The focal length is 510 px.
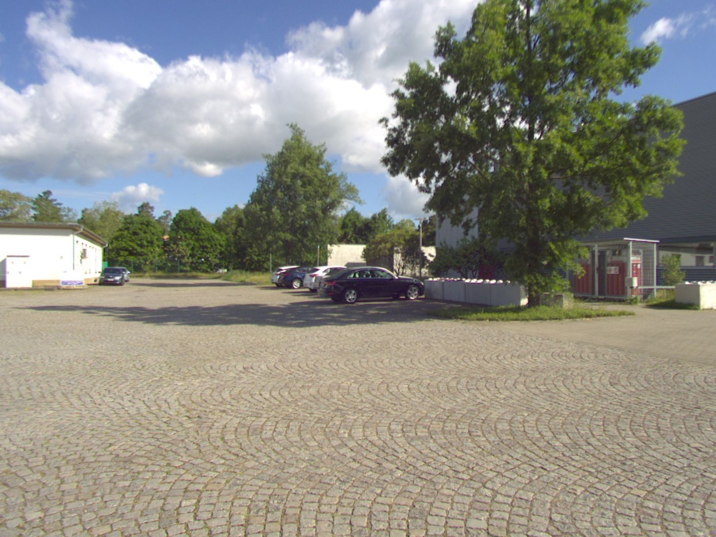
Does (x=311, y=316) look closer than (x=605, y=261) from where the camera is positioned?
Yes

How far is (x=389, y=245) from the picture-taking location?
35.1 meters

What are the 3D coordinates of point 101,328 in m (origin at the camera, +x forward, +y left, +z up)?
(12.62, 6.28, -1.43)

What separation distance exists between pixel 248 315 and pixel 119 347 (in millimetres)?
7234

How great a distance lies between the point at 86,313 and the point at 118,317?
2.30m

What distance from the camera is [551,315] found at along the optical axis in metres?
13.2

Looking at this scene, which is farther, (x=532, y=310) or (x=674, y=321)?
(x=532, y=310)

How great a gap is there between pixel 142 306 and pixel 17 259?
666 inches

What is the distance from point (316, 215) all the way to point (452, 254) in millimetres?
12757

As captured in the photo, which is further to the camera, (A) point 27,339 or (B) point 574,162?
(B) point 574,162

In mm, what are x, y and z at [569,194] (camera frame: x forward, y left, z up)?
(13450, -5658, 1920)

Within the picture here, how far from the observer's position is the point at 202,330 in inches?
468

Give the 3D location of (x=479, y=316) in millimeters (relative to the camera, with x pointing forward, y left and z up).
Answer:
(13640, -3292, -1247)

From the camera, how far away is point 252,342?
954cm

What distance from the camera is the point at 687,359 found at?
7.35 meters

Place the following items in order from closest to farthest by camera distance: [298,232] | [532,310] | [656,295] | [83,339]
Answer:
1. [83,339]
2. [532,310]
3. [656,295]
4. [298,232]

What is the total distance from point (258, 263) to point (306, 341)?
67.2 metres

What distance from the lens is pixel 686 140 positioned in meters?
13.0

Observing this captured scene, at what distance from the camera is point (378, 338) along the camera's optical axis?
9.99 metres

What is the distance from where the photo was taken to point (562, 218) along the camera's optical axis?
13600mm

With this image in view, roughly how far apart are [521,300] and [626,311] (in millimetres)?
3534

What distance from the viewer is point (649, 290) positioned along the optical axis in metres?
18.5

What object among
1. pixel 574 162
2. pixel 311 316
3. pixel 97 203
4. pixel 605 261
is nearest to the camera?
pixel 574 162
